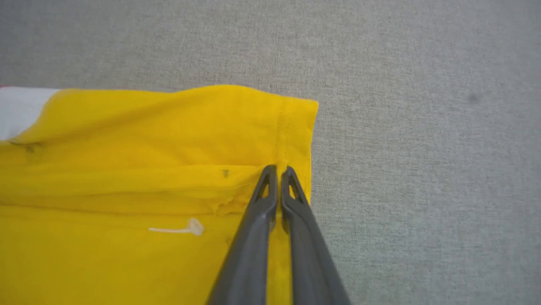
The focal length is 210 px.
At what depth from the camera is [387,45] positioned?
0.156m

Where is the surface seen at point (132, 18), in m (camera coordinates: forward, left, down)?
(0.150, 0.103, -0.099)

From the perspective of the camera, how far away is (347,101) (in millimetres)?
139

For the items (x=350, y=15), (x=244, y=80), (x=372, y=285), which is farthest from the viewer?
(x=350, y=15)

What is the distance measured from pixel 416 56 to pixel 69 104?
23.2 centimetres

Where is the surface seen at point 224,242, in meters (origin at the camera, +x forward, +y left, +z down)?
(0.110, 0.024, 0.048)

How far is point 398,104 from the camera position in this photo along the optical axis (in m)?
0.142

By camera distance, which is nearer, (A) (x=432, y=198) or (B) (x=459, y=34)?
(A) (x=432, y=198)

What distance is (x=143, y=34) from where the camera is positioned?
5.74 inches

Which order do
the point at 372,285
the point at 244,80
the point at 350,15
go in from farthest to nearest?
the point at 350,15 > the point at 244,80 > the point at 372,285

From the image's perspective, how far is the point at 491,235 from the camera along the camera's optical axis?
126mm

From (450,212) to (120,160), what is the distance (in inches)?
7.81

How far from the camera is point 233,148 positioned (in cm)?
11.6

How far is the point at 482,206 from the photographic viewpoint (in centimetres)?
12.9

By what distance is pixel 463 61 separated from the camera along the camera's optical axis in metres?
0.159

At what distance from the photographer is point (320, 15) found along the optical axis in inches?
6.30

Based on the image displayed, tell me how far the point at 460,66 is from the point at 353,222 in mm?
151

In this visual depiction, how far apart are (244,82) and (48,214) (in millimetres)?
135

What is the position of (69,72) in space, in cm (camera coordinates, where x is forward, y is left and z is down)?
(13.5, 13.6, -5.4)

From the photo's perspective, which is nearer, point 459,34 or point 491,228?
point 491,228

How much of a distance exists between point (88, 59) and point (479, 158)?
0.904 feet

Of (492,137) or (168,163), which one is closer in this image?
(168,163)

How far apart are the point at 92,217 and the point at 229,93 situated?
0.100 metres
